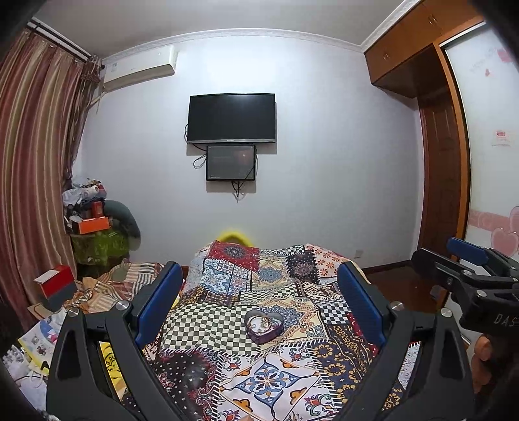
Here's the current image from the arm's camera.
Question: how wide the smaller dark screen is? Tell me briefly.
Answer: Close to 0.40 m.

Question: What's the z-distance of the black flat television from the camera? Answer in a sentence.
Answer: The black flat television sits about 1.48 m away.

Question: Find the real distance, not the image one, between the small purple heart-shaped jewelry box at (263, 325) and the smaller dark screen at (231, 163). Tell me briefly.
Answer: Straight line: 1.29 m.

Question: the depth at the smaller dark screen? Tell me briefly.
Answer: Roughly 1.52 m.

